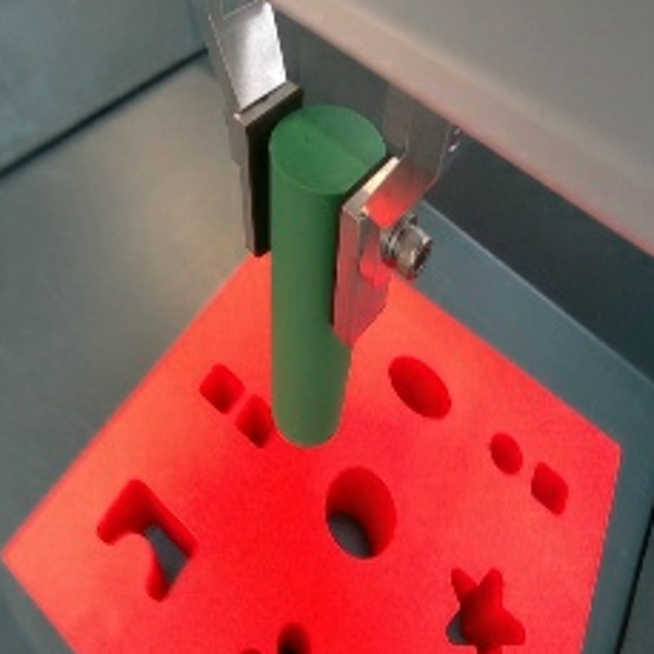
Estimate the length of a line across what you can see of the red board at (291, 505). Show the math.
Physical span ≈ 26.1 cm
Opposite edges: (74, 468), (597, 559)
Apparent span = √((597 − 74)² + (559 − 468)²) = 531 px
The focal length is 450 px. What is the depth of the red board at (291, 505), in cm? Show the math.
Distance = focal length × physical span ÷ apparent span = 450 × 26.1 ÷ 531 = 22.1 cm
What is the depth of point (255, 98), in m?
0.127
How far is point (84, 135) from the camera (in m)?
0.394
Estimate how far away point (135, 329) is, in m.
0.312
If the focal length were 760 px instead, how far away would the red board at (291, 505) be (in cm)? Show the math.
Distance = focal length × physical span ÷ apparent span = 760 × 26.1 ÷ 531 = 37.4 cm
